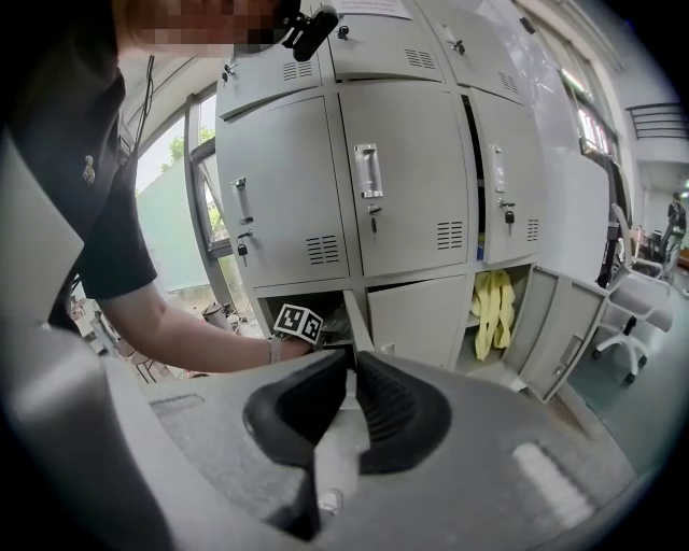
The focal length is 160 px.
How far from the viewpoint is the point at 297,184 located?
0.317 metres

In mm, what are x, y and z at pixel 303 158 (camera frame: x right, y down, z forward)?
(-96, -239, 299)

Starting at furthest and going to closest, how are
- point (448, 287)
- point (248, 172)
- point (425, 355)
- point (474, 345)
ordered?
point (474, 345) > point (425, 355) > point (448, 287) > point (248, 172)

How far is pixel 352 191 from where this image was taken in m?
0.321

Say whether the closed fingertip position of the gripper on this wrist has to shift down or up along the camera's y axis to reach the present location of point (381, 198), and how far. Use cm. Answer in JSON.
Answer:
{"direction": "up", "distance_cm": 19.9}

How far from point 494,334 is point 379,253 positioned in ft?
2.009

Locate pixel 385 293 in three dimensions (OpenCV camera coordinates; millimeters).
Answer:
(83, 49, 351)

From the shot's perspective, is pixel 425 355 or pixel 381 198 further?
pixel 425 355

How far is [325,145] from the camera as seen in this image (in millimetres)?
290

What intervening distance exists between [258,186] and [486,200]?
518 millimetres

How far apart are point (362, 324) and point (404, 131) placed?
0.386 m

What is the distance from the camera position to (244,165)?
302 millimetres

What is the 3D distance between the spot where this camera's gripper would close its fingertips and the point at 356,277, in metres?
0.277

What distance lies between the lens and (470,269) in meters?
0.359

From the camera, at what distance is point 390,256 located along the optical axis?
1.145 feet

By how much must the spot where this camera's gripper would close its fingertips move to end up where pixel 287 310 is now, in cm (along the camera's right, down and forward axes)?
(-12.8, 3.5, 23.8)

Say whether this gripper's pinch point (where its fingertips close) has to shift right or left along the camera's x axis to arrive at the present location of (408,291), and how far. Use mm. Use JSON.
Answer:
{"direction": "right", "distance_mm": 143}

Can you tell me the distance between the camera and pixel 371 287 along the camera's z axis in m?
0.392

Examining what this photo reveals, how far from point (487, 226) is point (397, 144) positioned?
0.270m

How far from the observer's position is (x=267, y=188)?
0.320 metres

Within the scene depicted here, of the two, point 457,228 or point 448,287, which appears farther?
point 448,287

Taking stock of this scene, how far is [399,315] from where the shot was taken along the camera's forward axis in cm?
37.4

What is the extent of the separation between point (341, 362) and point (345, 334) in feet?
1.512

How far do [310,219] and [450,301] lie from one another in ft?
1.324

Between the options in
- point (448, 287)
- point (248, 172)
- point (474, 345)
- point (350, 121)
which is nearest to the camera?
point (350, 121)

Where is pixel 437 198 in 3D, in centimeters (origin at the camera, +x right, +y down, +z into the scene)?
(19.2, -15.6, 30.9)
